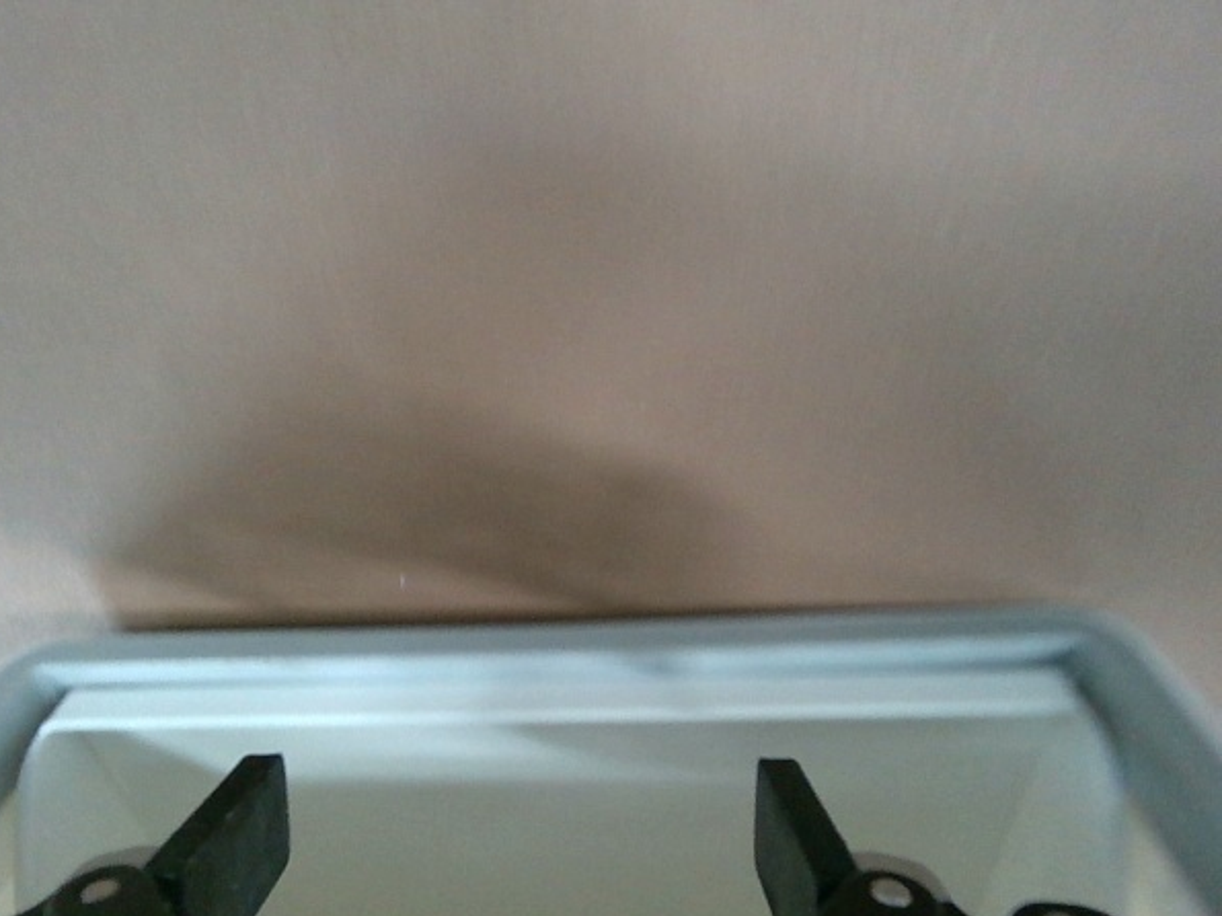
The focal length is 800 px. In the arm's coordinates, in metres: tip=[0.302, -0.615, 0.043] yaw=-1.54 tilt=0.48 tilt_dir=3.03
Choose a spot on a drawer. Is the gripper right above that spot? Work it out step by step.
Drawer: pixel (524, 654)
Spot straight below the gripper: (535, 703)
Offset right in the image: about -0.004 m
Offset up in the image: about 0.005 m
Image right, in the arm's axes = (cos(yaw), sin(yaw)) = (cos(-1.54), sin(-1.54)) = (0.031, -1.000)
Image up, in the arm's axes = (-sin(yaw), cos(yaw)) = (1.000, 0.031)
Move = offset right * image right + offset up * image up = -0.004 * (0.031, -1.000) + 0.005 * (1.000, 0.031) = (0.005, 0.004) m
New position = tip + move = (0.302, -0.615) + (0.005, 0.004) = (0.307, -0.611) m
Distance to move = sqrt(0.005^2 + 0.004^2) = 0.006 m
Lined up (within 0.02 m)? 0.006 < 0.02, so yes
